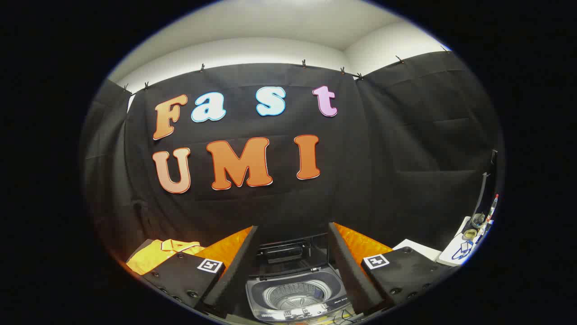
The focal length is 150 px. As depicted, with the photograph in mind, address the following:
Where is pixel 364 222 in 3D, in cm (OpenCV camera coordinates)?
(61.5, 52.6, 108.0)

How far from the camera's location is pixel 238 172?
31.33 inches

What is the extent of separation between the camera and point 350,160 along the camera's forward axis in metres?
1.032

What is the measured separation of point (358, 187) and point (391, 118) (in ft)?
2.265

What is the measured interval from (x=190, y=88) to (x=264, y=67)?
57.6 cm

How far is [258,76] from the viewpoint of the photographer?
0.843 meters

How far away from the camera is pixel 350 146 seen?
1.038 m

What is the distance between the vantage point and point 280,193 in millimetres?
878

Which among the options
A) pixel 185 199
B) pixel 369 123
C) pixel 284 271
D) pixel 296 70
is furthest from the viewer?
pixel 369 123

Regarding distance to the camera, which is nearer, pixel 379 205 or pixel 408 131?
pixel 408 131

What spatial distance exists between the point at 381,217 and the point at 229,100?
1509mm

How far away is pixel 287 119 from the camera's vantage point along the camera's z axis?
89.7 centimetres

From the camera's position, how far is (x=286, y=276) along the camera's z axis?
0.432 meters

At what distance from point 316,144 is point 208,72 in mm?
1027

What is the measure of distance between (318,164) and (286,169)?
0.216 m

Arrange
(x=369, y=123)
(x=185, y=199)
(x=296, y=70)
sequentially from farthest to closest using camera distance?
(x=369, y=123) → (x=296, y=70) → (x=185, y=199)

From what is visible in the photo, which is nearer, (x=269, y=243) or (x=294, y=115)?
(x=269, y=243)

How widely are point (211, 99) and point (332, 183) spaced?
105.3cm

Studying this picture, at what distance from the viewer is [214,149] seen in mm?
757

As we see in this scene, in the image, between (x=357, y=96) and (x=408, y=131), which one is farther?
(x=357, y=96)

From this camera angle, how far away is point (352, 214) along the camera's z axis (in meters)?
1.044

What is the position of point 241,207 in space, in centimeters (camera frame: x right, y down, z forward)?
(-30.3, 26.8, 81.5)

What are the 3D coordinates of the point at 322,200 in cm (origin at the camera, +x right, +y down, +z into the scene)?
(20.1, 24.6, 96.8)
